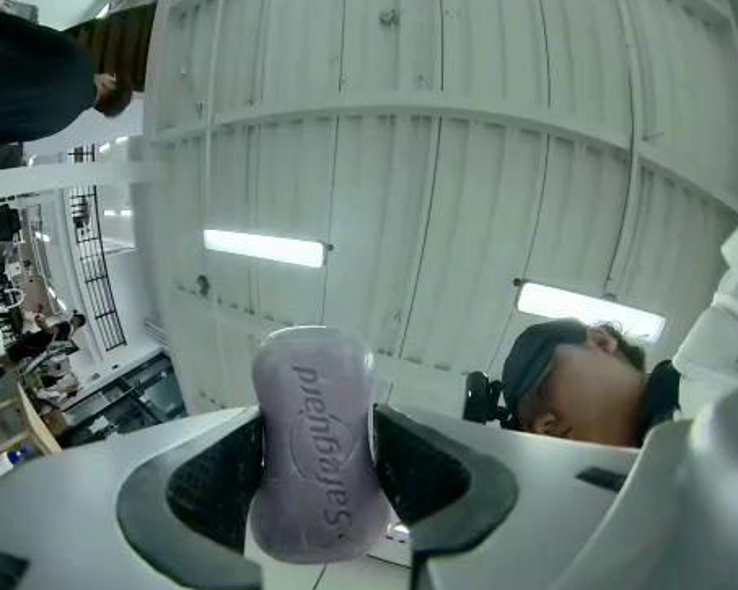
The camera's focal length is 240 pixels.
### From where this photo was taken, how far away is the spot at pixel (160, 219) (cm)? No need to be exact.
211

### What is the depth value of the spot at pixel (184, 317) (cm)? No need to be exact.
269

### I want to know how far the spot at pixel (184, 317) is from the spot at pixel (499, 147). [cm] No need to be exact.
377

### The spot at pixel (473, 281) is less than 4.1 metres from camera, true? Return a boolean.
True

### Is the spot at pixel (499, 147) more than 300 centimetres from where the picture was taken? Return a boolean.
False

